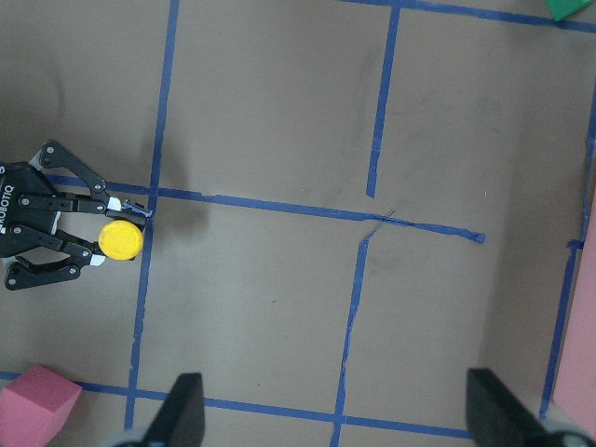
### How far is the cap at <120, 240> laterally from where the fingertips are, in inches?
6.8 to the left

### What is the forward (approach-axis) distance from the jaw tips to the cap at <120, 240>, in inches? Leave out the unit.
8.9

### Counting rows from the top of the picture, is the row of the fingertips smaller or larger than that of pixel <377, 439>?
smaller

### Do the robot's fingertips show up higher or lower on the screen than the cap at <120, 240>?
lower

